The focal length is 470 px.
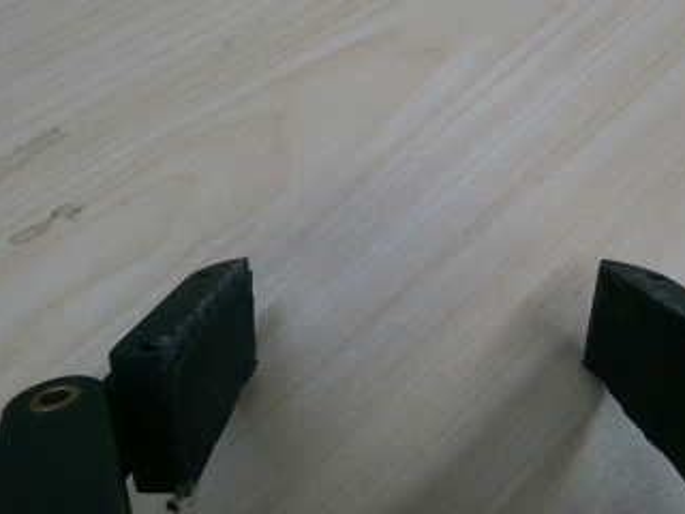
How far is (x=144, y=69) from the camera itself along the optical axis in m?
0.146

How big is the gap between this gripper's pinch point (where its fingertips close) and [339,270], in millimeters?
20

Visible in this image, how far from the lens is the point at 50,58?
151 mm

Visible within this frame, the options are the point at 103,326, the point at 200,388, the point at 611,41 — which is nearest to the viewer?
the point at 200,388

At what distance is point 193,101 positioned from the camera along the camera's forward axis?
0.140 meters

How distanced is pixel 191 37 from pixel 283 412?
0.389ft

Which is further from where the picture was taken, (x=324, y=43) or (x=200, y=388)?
(x=324, y=43)

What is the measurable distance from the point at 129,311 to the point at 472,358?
0.267 ft

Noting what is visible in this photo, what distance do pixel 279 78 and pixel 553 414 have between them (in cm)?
11.8

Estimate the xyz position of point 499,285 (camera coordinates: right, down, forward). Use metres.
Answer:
(0.038, 0.007, 0.110)

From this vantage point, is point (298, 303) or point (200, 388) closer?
point (200, 388)

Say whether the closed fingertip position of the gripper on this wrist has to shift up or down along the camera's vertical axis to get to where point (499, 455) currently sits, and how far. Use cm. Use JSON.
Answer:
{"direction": "down", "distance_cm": 3.4}

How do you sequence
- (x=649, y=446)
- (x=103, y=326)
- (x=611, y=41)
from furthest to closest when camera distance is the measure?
(x=611, y=41) → (x=103, y=326) → (x=649, y=446)

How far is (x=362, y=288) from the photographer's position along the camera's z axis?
0.113 meters

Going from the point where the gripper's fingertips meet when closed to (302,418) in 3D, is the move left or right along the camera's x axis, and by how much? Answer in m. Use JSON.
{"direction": "left", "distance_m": 0.028}

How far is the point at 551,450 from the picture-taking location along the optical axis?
9.5cm

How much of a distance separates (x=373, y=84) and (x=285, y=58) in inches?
1.14

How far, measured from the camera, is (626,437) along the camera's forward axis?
3.72 inches

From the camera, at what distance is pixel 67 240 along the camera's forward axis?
12.4cm

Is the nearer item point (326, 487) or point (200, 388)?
point (200, 388)

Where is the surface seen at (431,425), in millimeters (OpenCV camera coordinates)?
(19, 36, 99)

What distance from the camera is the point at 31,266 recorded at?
0.122 metres

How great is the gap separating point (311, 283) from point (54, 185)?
0.250 feet

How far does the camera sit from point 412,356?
10.5cm

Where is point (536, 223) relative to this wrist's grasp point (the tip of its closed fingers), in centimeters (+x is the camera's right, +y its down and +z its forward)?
(3.1, -1.6, 0.4)

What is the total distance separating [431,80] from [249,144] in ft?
0.186

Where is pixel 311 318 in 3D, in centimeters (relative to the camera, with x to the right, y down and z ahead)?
(-0.7, 1.4, 11.1)
